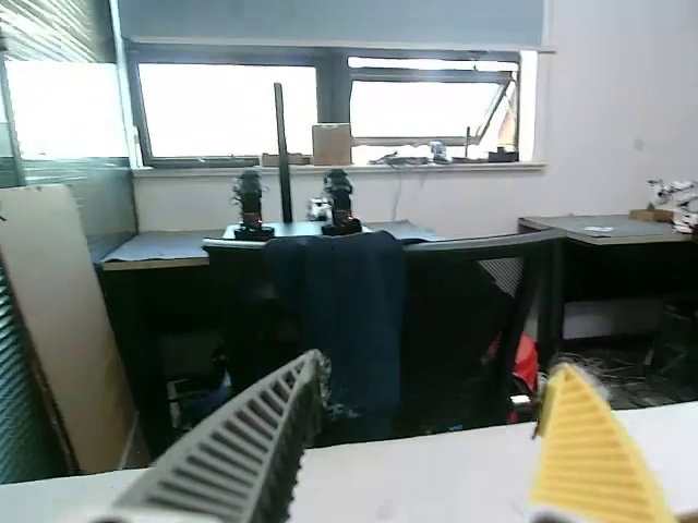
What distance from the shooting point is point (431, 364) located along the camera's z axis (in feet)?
2.365

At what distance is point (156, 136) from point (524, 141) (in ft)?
5.901

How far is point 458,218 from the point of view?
8.329 ft

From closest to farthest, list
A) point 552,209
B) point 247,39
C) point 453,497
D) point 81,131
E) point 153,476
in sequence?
point 153,476 → point 453,497 → point 81,131 → point 247,39 → point 552,209

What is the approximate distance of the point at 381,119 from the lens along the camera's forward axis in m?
2.468

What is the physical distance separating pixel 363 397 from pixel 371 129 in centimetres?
209.8

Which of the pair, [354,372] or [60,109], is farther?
[60,109]

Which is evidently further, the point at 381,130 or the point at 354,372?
the point at 381,130

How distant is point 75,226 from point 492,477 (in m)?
1.326

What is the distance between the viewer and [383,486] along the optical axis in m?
0.436

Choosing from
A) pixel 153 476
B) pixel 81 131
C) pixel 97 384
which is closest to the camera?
pixel 153 476

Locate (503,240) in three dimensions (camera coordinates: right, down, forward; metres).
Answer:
(0.197, -0.028, 0.635)

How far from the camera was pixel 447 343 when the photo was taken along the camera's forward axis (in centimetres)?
71.4

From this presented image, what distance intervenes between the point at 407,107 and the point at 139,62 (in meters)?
1.250

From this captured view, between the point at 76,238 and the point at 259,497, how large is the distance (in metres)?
1.495

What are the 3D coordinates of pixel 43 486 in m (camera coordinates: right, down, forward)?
(-0.283, 0.207, 0.451)

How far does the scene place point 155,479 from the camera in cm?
7.9

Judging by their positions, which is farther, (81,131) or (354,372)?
(81,131)

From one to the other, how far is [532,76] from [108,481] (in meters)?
2.585

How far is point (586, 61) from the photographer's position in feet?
8.186

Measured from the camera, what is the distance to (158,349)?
188.3 centimetres

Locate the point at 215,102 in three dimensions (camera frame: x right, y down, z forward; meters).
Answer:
(-0.610, -0.718, 2.221)

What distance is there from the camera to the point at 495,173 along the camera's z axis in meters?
2.528
